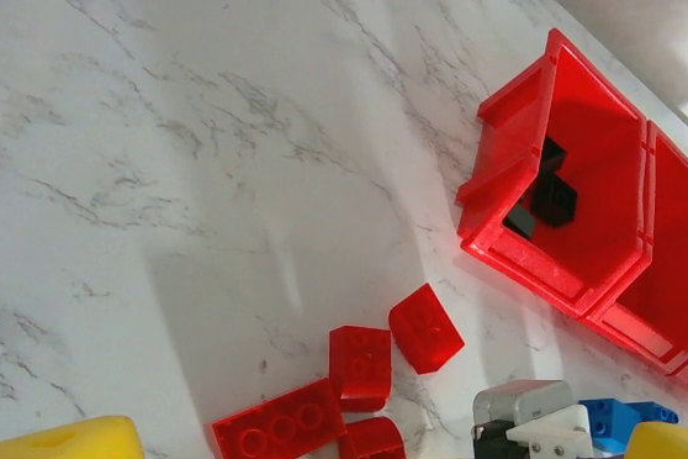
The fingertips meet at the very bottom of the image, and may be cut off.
What is the remaining forward travel for the fingers to reach the translucent red plastic bin seen at <578, 264>? Give it in centimetres. No need to be exact. Number only. -> 29
28 cm forward along the gripper axis — would that still leave it short of the larger blue brick seen at <614, 420>? Yes or no? -> No.
how far left-right is the translucent red plastic bin seen at <578, 264> relative to the hand
Give it in centimetres. No need to be exact. Number only. Positive means left. -> -16
What's the horizontal offset of the larger blue brick seen at <614, 420> from the tool tip in this view? Give it in centimetres. No need to be exact. Number only. Use signs: + is left. -> -17
